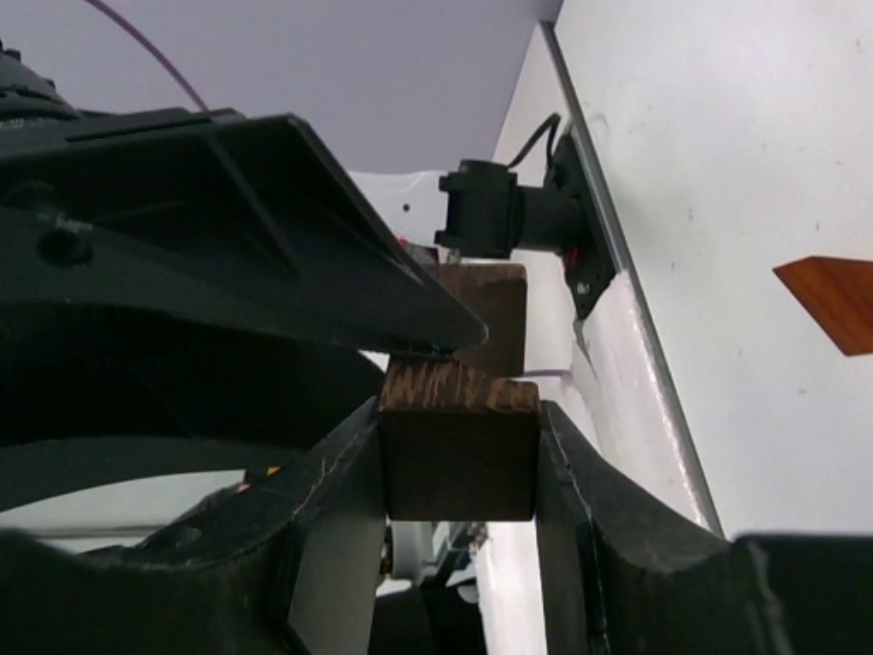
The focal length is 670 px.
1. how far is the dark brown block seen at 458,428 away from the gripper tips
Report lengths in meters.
0.02 m
